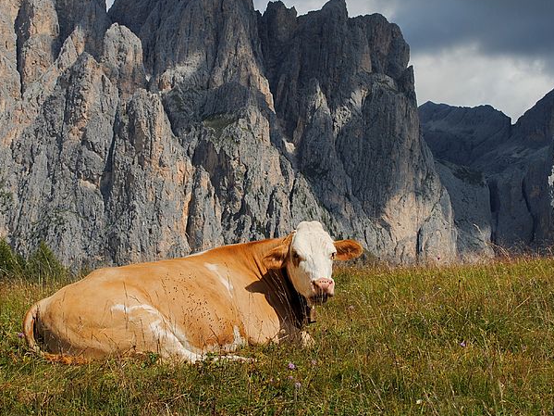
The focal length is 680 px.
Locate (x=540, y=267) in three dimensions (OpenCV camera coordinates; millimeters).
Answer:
(4551, 1023, 11993)

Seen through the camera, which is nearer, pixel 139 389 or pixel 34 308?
pixel 139 389

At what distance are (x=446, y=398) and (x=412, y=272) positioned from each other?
710 cm

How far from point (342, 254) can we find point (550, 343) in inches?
107

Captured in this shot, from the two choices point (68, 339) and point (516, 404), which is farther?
point (68, 339)

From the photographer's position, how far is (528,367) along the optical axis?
651cm

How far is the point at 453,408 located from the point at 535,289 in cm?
524

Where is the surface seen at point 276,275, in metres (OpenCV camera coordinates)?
(-0.01, 0.90, 9.12)

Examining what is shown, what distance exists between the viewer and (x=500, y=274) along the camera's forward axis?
11586mm

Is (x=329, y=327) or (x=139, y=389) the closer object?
(x=139, y=389)

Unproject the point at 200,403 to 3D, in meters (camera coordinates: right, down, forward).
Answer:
(-0.63, 1.60, 5.61)

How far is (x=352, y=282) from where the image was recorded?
39.7 ft

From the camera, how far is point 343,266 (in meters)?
14.2

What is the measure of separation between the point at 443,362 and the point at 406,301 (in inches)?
132

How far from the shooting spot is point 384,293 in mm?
10884

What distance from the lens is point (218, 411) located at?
17.9ft

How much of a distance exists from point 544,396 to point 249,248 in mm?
4679

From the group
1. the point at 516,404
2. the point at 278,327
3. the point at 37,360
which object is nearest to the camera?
the point at 516,404

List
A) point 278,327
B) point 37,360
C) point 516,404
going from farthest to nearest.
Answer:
point 278,327 → point 37,360 → point 516,404

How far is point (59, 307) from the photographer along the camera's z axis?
7224 millimetres

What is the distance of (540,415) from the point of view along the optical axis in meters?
5.33

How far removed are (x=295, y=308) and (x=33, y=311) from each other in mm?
3297

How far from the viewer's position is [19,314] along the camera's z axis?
345 inches
